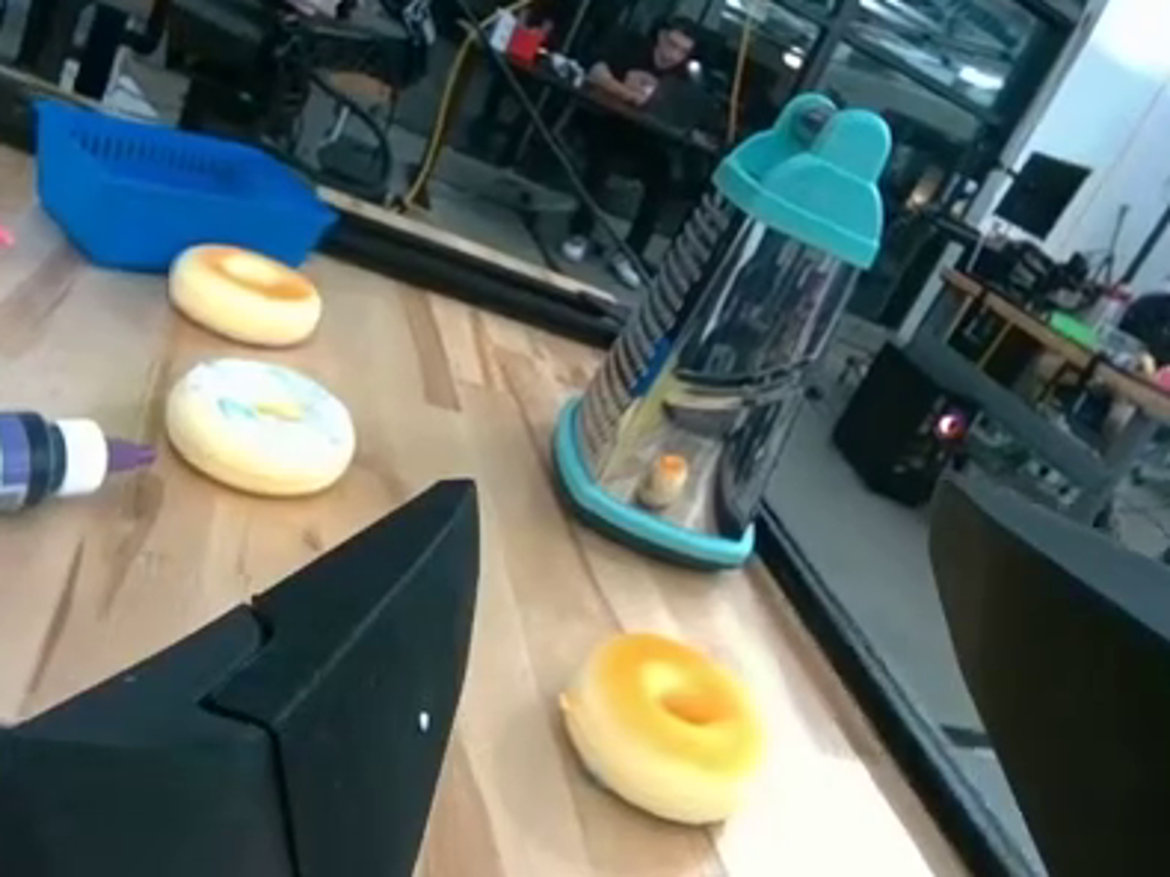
In a left-right flipped copy of this picture, which side would the yellow doughnut at (659, 718) be on relative to the frosted doughnut at (259, 422), right or left? Answer: left
In a Ken Burns effect going from the frosted doughnut at (259, 422) to the yellow doughnut at (659, 718), does the view drift left or right? Answer: right
If you scatter-plot the objects' pixel coordinates on matplotlib's default y-up axes without inverting them, which of the yellow doughnut at (659, 718) or the frosted doughnut at (259, 422) is plotted lower? Answer: the frosted doughnut
Suppose the picture is drawn on a screen starting at its top row. Which shows up first, the frosted doughnut at (259, 422) or the yellow doughnut at (659, 718)? Answer: the frosted doughnut
